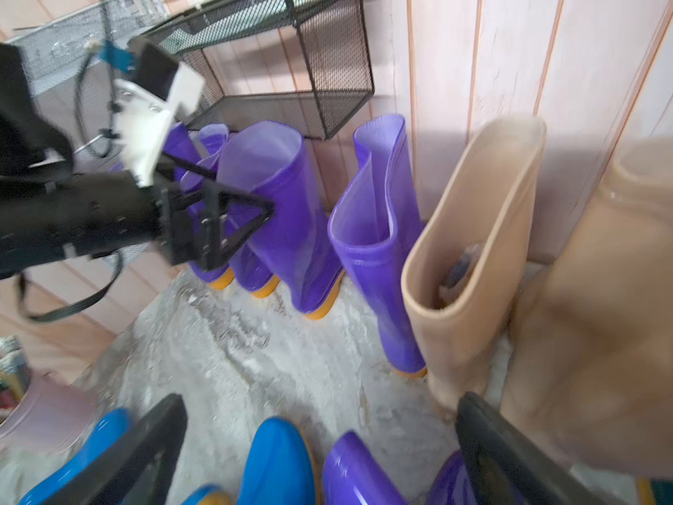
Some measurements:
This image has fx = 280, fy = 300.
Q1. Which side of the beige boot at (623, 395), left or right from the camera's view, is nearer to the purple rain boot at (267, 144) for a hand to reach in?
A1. left

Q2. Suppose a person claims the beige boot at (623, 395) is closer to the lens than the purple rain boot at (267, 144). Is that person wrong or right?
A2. right

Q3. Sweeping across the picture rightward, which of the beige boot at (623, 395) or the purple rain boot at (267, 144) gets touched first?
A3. the purple rain boot

